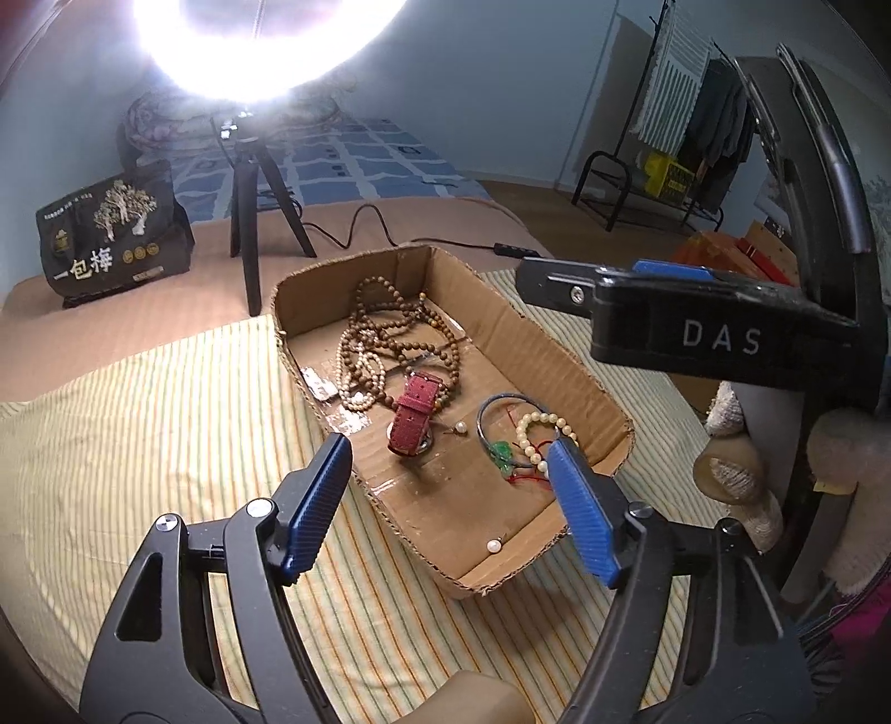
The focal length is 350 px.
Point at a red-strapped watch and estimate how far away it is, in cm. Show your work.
Position in the image: (410, 428)
Edges: (396, 409), (429, 418)
Size in pixels = sqrt((429 - 396)^2 + (418 - 409)^2) = 34 px
Real size ≈ 2.0 cm
Distance from the camera = focal length * real size / size in pixels = 350 * 2.0 / 34 = 20.6 cm
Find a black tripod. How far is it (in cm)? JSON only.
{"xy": [251, 154], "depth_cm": 25.4}
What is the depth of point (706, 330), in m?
0.060
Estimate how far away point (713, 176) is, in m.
1.598
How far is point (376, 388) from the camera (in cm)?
26.6
